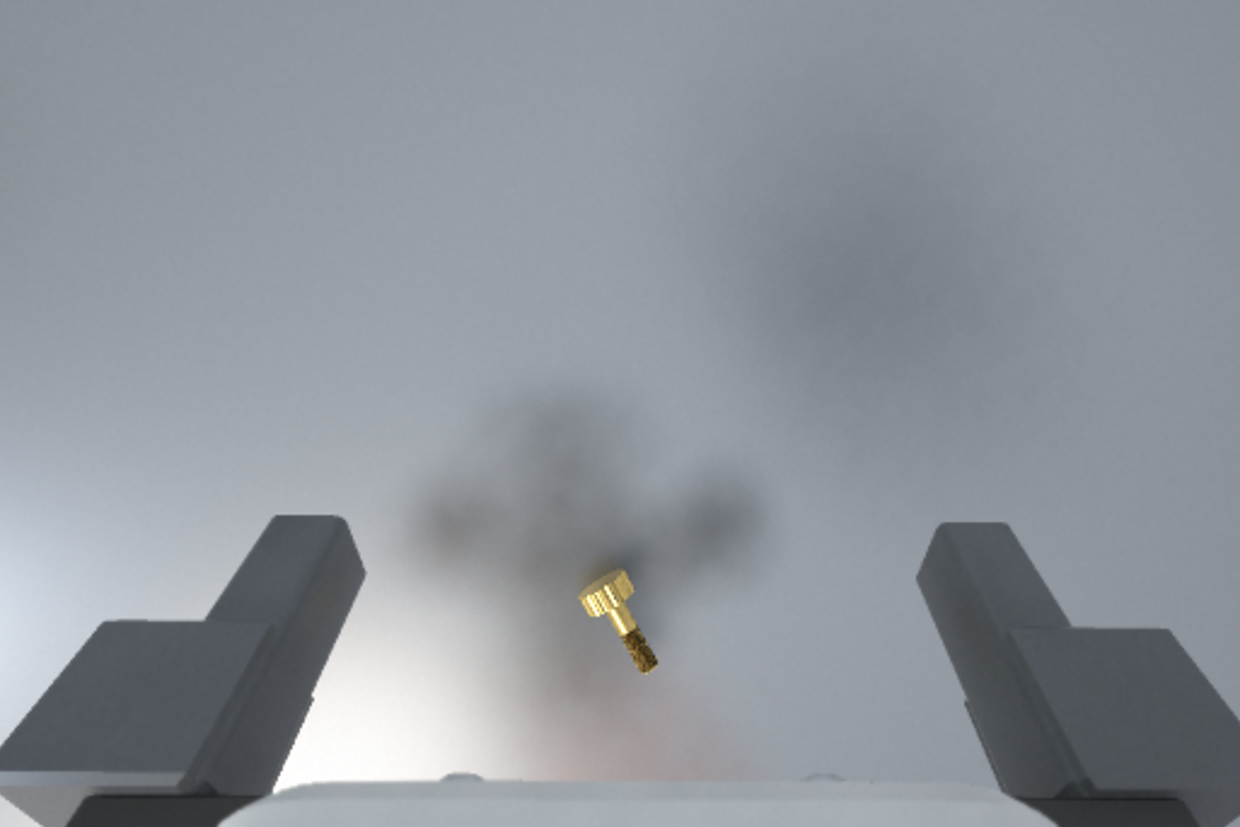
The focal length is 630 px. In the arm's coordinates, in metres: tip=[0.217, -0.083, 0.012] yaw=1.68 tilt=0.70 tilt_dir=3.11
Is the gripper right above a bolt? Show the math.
Bolt: at (610, 600)
Spot straight below the gripper: (613, 509)
Offset right in the image: about -0.002 m
Offset up in the image: about -0.023 m
Image right, in the arm's axes = (cos(yaw), sin(yaw)) = (cos(1.68), sin(1.68)) = (-0.109, 0.994)
Image up, in the arm's axes = (-sin(yaw), cos(yaw)) = (-0.994, -0.109)
Move = offset right * image right + offset up * image up = -0.002 * (-0.109, 0.994) + (-0.023) * (-0.994, -0.109) = (0.023, 0.001) m
Target = tip + move = (0.217, -0.083) + (0.023, 0.001) = (0.240, -0.082) m
Distance to move = sqrt(0.023^2 + 0.001^2) = 0.023 m
Lined up (within 0.02 m)? 0.023 >= 0.02, so no
